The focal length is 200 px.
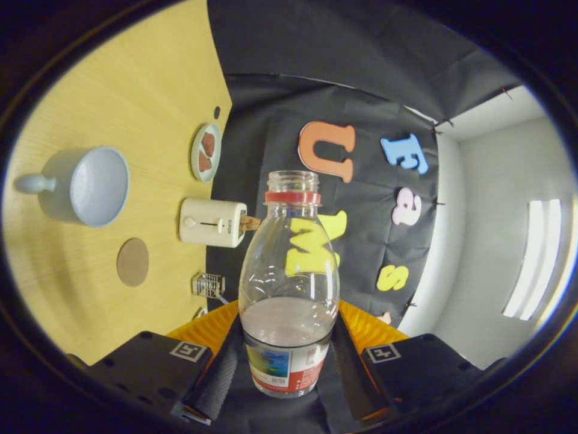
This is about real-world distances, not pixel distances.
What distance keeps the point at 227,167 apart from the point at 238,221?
0.401 m

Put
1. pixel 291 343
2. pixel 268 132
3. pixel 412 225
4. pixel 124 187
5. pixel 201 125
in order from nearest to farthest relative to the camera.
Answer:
pixel 291 343 → pixel 124 187 → pixel 201 125 → pixel 268 132 → pixel 412 225

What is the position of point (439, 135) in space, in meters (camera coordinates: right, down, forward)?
(1.203, -0.771, 1.103)

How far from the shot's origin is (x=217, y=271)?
81.7 centimetres

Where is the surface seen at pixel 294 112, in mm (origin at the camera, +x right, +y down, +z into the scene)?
(28, -585, 838)

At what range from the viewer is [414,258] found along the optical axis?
1.093 meters

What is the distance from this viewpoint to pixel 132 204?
0.986 feet

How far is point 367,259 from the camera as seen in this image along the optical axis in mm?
1001

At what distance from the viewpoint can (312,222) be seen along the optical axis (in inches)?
4.16

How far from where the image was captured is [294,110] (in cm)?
83.3

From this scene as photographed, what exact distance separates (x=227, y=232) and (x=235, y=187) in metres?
0.373

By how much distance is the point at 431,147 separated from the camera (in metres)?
1.065

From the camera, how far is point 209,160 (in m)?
0.651

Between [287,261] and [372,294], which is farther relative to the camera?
[372,294]

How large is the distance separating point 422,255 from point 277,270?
140.1cm

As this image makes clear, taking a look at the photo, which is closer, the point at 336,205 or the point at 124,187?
the point at 124,187

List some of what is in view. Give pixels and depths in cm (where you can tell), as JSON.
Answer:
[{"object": "wooden table", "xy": [139, 79]}, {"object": "clear plastic bottle", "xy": [288, 283]}, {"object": "small plate", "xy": [205, 152], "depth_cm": 60.7}, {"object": "round brown coaster", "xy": [132, 262], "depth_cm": 29.7}, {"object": "cream toaster", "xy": [212, 222], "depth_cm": 48.4}, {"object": "small wire rack", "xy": [208, 284]}]

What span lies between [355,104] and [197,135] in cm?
82.8
